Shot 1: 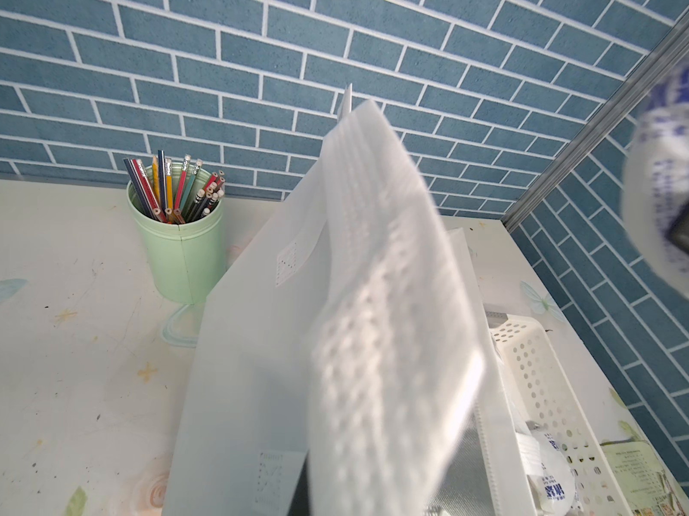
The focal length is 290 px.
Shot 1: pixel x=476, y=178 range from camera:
73 cm
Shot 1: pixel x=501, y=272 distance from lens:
70 cm
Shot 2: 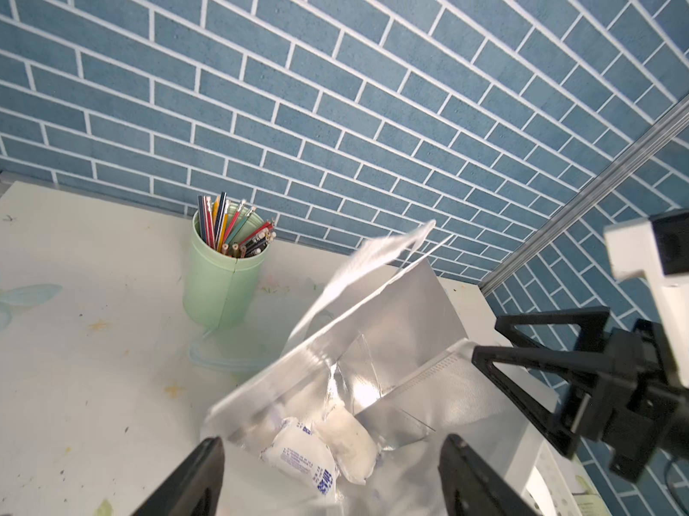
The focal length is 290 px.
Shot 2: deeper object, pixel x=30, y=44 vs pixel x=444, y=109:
pixel x=444, y=109
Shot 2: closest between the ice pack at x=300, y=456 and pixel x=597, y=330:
pixel x=597, y=330
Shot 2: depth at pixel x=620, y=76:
59 cm
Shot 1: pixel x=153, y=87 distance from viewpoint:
44 cm
